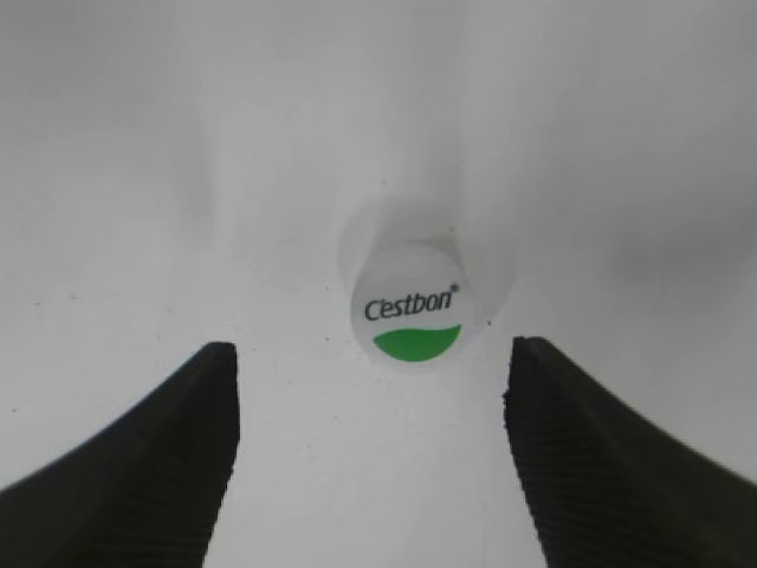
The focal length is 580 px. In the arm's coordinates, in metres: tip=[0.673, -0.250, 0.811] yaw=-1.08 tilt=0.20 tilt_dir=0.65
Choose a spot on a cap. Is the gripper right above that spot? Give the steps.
Cap: pixel (414, 310)
Going straight down, the gripper lands at: (376, 364)
Gap right in the picture: about 0.008 m
Gap up in the picture: about 0.013 m
Picture right, in the arm's axes = (cos(yaw), sin(yaw)) = (cos(-1.08), sin(-1.08)) = (0.471, -0.882)
Picture up, in the arm's axes = (-sin(yaw), cos(yaw)) = (0.882, 0.471)
Move = gap right * picture right + gap up * picture up = 0.008 * (0.471, -0.882) + 0.013 * (0.882, 0.471) = (0.015, -0.001) m
New position = tip + move = (0.673, -0.250) + (0.015, -0.001) = (0.688, -0.251) m
Length of the move = sqrt(0.015^2 + (-0.001)^2) = 0.015 m
Lined up (within 0.02 m)? 0.015 < 0.02, so yes
